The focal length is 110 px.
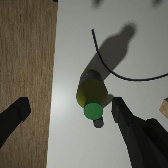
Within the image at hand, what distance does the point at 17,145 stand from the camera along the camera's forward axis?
54.41 inches

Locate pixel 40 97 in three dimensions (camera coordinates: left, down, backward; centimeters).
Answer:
(45.4, 14.0, -114.0)

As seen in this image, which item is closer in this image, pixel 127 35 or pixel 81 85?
pixel 81 85

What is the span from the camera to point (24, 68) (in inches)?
41.01

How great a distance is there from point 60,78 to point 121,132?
0.254 m

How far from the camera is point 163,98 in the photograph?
330 mm

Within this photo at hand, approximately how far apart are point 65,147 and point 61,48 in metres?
0.354

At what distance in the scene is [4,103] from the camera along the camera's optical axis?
1181mm

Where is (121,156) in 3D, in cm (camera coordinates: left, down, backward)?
(-14.3, 27.9, -41.8)

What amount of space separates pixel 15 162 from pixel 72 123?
1.721m

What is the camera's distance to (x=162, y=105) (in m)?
0.330

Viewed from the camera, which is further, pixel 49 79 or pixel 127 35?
pixel 49 79

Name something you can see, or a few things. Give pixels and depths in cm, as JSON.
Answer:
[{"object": "bottle", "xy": [92, 94], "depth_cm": 18.2}]

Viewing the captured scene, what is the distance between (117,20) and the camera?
265mm

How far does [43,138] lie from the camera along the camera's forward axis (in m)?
1.328

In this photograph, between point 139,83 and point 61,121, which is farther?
point 61,121

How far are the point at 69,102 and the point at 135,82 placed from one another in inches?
8.14

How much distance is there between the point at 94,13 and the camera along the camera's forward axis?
0.861 feet
